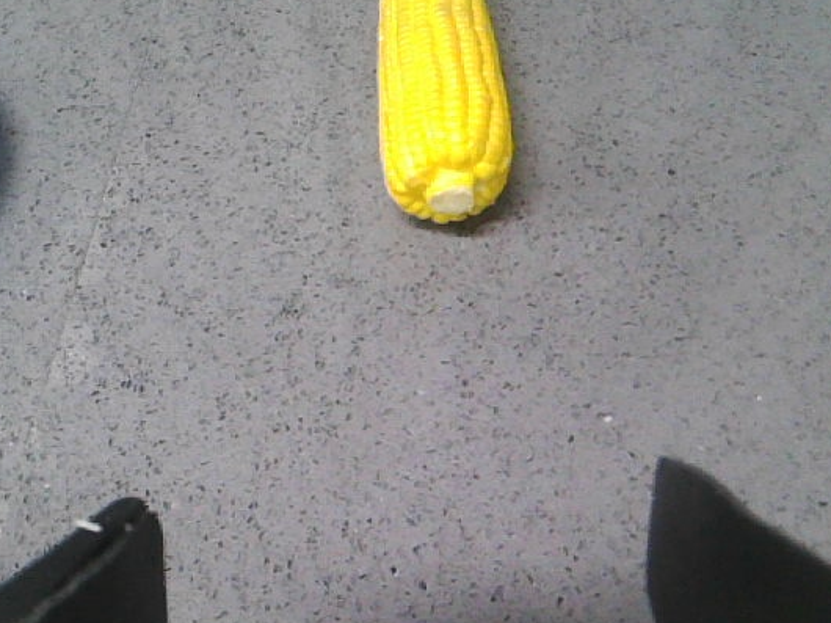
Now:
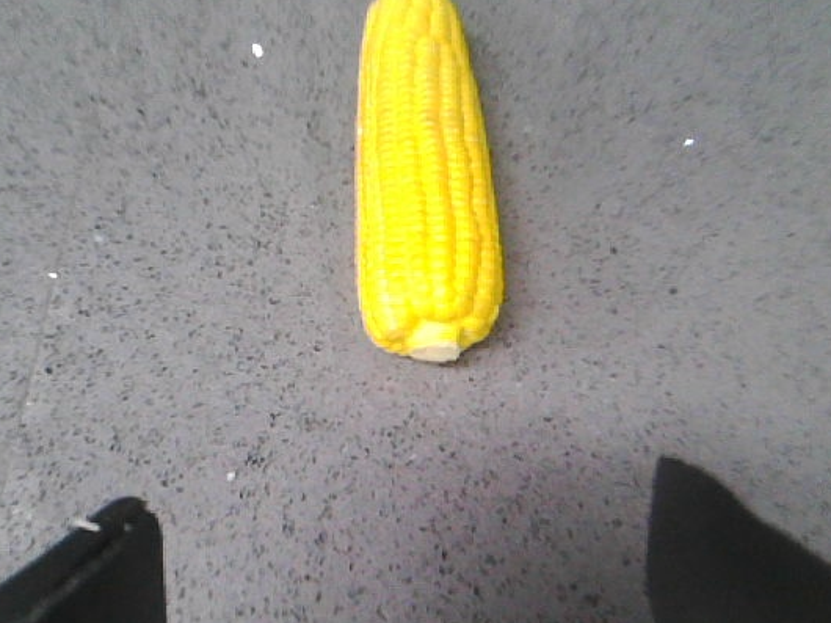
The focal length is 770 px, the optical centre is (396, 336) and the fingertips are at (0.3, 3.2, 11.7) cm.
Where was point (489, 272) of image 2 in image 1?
[500, 123]
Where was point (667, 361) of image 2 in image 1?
[668, 227]
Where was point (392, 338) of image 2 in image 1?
[413, 186]
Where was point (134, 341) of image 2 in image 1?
[179, 221]
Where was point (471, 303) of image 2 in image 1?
[483, 146]
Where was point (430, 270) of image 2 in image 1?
[445, 119]
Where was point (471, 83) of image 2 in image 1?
out of view
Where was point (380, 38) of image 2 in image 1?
out of view
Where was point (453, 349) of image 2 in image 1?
[469, 197]
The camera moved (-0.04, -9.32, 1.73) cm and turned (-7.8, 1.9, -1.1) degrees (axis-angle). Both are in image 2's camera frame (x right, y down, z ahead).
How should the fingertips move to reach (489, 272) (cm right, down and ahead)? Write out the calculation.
In image 1: (500, 123)
Lens distortion: small
Without the rotation = (500, 123) rotated by (7.8, -1.9, 1.1) degrees = (484, 8)
Disparity in y = 8 − 272 = -264 px
Pixels from centre = 8 − 336 = -328 px
Depth = (focal length × move down − pixels from centre × move ahead) ÷ disparity = (770 × (-9.32) − (-328) × 1.73) ÷ (-264) = (-7176.4 − (-567.44)) ÷ (-264) = -6608.96 ÷ (-264) = 25.0 cm
Right of the camera = (x − centre x) × depth ÷ focal length = (489 − 396) × 25.0 ÷ 770 = 3.0 cm
Down from the camera = (y − centre y) × depth ÷ focal length = (272 − 336) × 25.0 ÷ 770 = -2.1 cm
From the fingertips = (right, down, depth) − fingertips = (3.0, -2.1, 25.0) − (0.3, 3.2, 11.7) = (2.7, -5.3, 13.3) cm
Would the fingertips close on that exact spot? no
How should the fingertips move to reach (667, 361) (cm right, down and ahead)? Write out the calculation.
In image 1: (668, 227)
Lens distortion: small
Without the rotation = (668, 227) rotated by (7.8, -1.9, 1.1) degrees = (650, 124)
Disparity in y = 124 − 361 = -237 px
Pixels from centre = 124 − 336 = -212 px
Depth = (focal length × move down − pixels from centre × move ahead) ÷ disparity = (770 × (-9.32) − (-212) × 1.73) ÷ (-237) = (-7176.4 − (-366.76)) ÷ (-237) = -6809.64 ÷ (-237) = 28.7 cm
Right of the camera = (x − centre x) × depth ÷ focal length = (667 − 396) × 28.7 ÷ 770 = 10.1 cm
Down from the camera = (y − centre y) × depth ÷ focal length = (361 − 336) × 28.7 ÷ 770 = 0.9 cm
From the fingertips = (right, down, depth) − fingertips = (10.1, 0.9, 28.7) − (0.3, 3.2, 11.7) = (9.8, -2.3, 17.0) cm
Would the fingertips close on that exact spot? no
